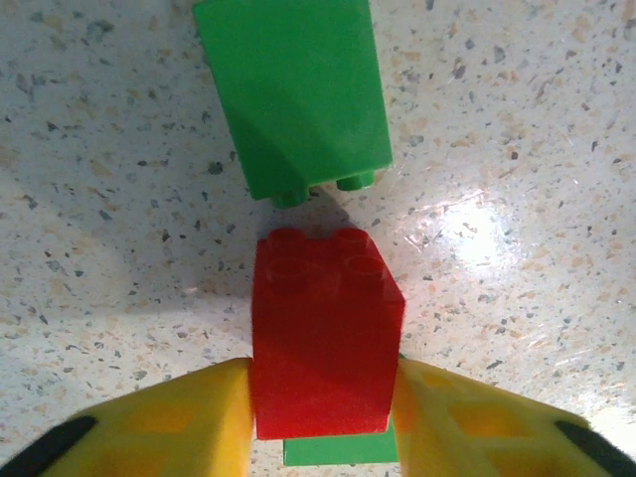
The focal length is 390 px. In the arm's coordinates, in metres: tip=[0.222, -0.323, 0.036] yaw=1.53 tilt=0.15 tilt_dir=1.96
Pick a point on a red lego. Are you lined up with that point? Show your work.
Red lego: pixel (323, 333)
Going straight down, the gripper lands at: (323, 380)
Offset right in the image ≈ -0.001 m
Offset up in the image ≈ 0.019 m
Image right, in the arm's axes = (cos(yaw), sin(yaw)) = (cos(1.53), sin(1.53)) = (0.041, 0.999)
Image up, in the arm's axes = (-sin(yaw), cos(yaw)) = (-0.999, 0.041)
Move = offset right × image right + offset up × image up = -0.001 × (0.041, 0.999) + 0.019 × (-0.999, 0.041) = (-0.019, 0.000) m
New position = tip + move = (0.222, -0.323) + (-0.019, 0.000) = (0.203, -0.323) m
Distance to move = √((-0.019)² + 0.000²) = 0.019 m
Lined up (within 0.02 m)? 0.019 < 0.02, so yes
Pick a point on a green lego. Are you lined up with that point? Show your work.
Green lego: pixel (298, 94)
Going straight down, the gripper lands at: (323, 380)
Offset right in the image ≈ -0.004 m
Offset up in the image ≈ 0.064 m
Image right, in the arm's axes = (cos(yaw), sin(yaw)) = (cos(1.53), sin(1.53)) = (0.041, 0.999)
Image up, in the arm's axes = (-sin(yaw), cos(yaw)) = (-0.999, 0.041)
Move = offset right × image right + offset up × image up = -0.004 × (0.041, 0.999) + 0.064 × (-0.999, 0.041) = (-0.064, -0.001) m
New position = tip + move = (0.222, -0.323) + (-0.064, -0.001) = (0.158, -0.324) m
Distance to move = √((-0.064)² + (-0.001)²) = 0.064 m
Lined up (within 0.02 m)? 0.064 ≥ 0.02, so no
